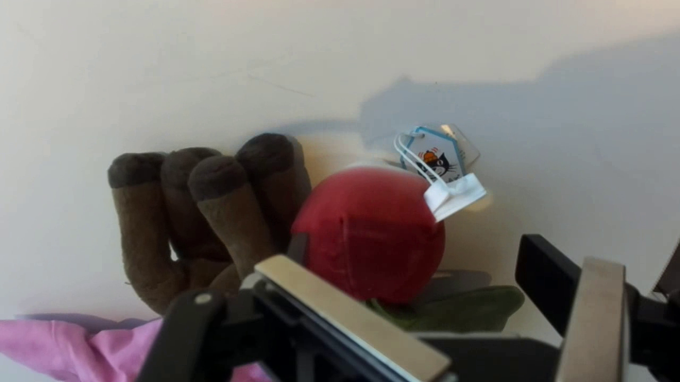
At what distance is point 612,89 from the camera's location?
0.218 metres

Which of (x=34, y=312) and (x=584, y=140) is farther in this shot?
(x=34, y=312)

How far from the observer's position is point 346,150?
0.238 metres

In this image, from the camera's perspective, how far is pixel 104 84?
22.4 cm

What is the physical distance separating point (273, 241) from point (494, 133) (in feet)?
0.469

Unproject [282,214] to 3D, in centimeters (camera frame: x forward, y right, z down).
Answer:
(22.5, -3.4, 1.2)

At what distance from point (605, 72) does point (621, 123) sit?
3.3cm

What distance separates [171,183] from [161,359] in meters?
0.159

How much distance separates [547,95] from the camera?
220mm

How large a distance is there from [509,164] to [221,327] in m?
0.199

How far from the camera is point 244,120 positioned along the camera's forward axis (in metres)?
0.231

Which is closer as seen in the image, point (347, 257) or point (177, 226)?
point (347, 257)

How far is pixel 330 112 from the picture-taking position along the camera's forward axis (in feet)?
0.746

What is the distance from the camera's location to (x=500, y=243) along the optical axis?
26.3 cm

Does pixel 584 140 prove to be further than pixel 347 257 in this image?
Yes

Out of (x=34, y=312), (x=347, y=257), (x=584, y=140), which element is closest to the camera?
(x=347, y=257)

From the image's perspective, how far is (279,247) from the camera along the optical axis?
222mm

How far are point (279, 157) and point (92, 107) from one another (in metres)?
0.117

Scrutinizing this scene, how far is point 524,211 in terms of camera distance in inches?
9.93

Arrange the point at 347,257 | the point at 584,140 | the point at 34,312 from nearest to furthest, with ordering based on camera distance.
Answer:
the point at 347,257, the point at 584,140, the point at 34,312

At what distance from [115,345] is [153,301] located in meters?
0.104

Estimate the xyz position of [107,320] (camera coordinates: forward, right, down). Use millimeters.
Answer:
(307, -184, 101)

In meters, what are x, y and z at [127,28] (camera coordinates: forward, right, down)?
(0.210, -0.116, -0.089)
